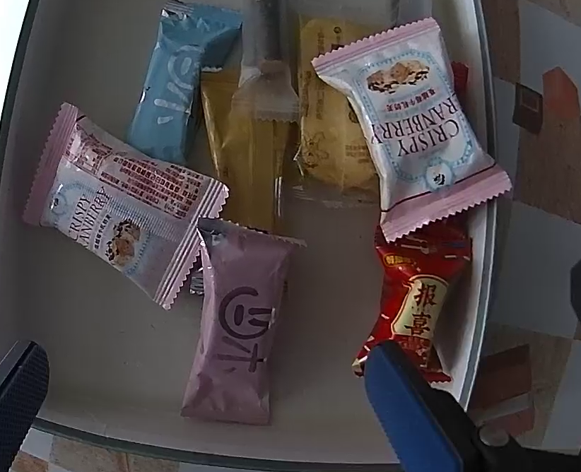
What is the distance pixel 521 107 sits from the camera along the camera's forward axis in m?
0.200

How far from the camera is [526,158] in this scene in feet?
0.655

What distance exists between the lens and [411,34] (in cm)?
16.0

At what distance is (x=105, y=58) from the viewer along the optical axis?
7.02 inches

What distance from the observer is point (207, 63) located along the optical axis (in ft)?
0.560

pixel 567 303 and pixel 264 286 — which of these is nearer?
pixel 264 286

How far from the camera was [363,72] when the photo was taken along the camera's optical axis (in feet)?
0.526

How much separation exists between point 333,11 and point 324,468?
7.70 inches

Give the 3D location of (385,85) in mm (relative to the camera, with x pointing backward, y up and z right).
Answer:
(-153, 55, 37)

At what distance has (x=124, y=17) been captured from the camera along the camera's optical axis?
0.180 metres

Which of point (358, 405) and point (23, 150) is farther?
point (358, 405)

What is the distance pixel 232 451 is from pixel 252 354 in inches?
1.60

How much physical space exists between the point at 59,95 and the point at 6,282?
0.091m

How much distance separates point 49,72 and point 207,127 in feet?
0.276

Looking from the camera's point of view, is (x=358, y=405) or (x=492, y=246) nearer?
(x=492, y=246)

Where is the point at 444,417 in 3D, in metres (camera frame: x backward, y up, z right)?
(-0.088, -0.040, 0.036)

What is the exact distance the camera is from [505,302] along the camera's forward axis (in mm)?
196

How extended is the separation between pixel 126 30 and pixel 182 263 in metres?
0.116

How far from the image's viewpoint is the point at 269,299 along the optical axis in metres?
0.159

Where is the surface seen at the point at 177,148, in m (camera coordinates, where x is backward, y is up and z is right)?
(-0.166, 0.035, -0.044)

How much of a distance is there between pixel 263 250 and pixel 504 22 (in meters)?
0.187
